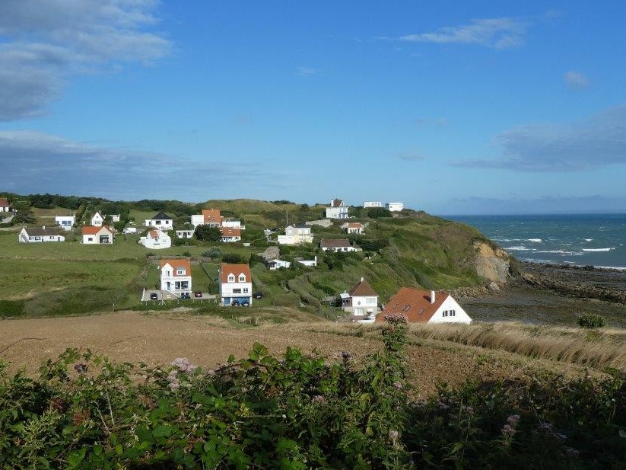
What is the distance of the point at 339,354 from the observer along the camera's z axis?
4871mm

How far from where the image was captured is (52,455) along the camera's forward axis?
10.2 feet

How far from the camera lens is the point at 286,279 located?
61.7 meters

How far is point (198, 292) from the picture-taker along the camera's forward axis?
173 feet

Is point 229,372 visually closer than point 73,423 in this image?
No

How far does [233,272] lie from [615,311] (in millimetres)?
35714

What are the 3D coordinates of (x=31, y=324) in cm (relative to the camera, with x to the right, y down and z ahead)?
(-1289, 412, 2577)

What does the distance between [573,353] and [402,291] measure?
28042mm

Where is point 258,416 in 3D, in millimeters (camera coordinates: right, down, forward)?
(-346, 1161, 3596)

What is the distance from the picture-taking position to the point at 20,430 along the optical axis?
309 cm

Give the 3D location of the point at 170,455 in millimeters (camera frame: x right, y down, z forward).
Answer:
(-804, 1244, 3171)

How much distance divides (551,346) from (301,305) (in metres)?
36.8

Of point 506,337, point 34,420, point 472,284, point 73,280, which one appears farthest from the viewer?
point 472,284

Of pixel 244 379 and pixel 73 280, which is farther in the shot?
pixel 73 280

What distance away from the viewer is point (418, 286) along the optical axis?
73.8 metres

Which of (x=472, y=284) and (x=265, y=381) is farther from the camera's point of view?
(x=472, y=284)

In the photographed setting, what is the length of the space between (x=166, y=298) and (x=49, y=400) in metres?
45.9

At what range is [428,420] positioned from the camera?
183 inches

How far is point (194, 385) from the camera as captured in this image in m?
4.21

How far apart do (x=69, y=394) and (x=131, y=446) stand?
3.72 ft

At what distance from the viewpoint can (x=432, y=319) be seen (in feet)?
114

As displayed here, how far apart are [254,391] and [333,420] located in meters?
0.69

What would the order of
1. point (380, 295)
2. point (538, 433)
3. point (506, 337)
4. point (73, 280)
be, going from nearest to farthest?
point (538, 433) → point (506, 337) → point (73, 280) → point (380, 295)
